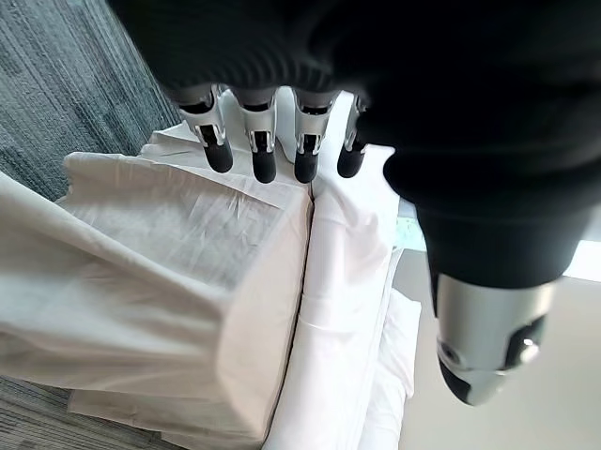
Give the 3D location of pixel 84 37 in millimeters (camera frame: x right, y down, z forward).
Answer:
(-495, -453, 658)

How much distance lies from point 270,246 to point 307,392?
0.193m

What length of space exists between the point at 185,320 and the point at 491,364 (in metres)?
0.263

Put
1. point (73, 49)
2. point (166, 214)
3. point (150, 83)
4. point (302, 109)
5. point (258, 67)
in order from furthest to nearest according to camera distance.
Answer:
point (150, 83) → point (73, 49) → point (166, 214) → point (302, 109) → point (258, 67)

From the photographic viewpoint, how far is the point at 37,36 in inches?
22.65

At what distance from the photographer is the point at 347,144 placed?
137 mm

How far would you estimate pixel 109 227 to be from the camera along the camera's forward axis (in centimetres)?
36.5

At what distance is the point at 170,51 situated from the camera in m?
0.065

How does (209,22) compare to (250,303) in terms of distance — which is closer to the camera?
(209,22)

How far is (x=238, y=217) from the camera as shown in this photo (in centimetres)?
34.5

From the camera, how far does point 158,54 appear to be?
0.067m

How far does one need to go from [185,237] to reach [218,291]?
8.6 centimetres

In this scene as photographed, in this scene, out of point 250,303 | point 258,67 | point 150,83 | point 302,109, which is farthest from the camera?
point 150,83

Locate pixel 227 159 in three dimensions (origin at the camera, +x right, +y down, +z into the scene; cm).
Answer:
(-4.4, -4.5, 16.6)

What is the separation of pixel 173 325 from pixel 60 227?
17.8 cm

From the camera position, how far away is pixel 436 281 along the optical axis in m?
0.087

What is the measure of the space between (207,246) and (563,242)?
12.04 inches

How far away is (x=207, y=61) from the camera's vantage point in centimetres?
6.7

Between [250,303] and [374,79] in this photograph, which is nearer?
[374,79]

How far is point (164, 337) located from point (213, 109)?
0.760ft

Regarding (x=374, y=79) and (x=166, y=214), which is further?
(x=166, y=214)

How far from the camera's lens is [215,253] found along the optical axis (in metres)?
0.315

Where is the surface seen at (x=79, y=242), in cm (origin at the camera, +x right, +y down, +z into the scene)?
(-24.3, 0.2, 31.9)
